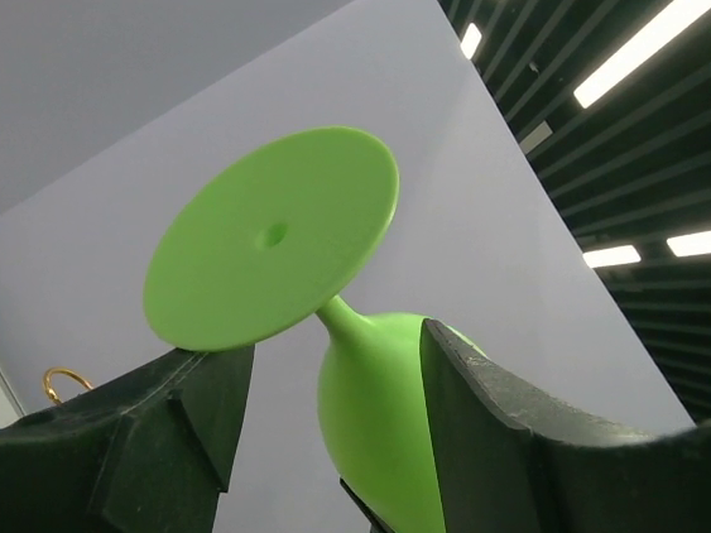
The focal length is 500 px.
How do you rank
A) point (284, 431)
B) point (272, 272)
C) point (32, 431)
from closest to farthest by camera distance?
1. point (32, 431)
2. point (272, 272)
3. point (284, 431)

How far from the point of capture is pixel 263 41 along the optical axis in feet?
2.68

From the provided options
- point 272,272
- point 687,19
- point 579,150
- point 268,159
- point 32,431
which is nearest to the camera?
point 32,431

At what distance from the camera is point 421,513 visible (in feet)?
0.60

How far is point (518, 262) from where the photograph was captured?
88.3cm

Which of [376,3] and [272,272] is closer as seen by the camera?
[272,272]

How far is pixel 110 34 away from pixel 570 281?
81.2cm

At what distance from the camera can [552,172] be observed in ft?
10.90

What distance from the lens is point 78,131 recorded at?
29.77 inches

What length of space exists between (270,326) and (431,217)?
0.79 metres

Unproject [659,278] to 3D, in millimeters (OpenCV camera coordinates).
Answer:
(1814, 72, 2938)

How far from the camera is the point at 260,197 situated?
136mm

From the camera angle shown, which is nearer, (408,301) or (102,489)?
(102,489)

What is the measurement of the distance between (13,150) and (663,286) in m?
3.24

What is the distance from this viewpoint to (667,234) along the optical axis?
268.7cm

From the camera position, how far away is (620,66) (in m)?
2.23

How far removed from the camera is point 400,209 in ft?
2.85

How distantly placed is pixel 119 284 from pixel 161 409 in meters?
0.84

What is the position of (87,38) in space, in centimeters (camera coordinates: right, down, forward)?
(-33.1, -28.1, 60.2)

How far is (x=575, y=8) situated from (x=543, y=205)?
79.85 inches

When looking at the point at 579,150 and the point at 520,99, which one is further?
the point at 520,99

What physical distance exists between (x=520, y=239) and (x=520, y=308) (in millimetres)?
124

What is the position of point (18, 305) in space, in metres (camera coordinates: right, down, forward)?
(-0.573, 0.066, 0.824)
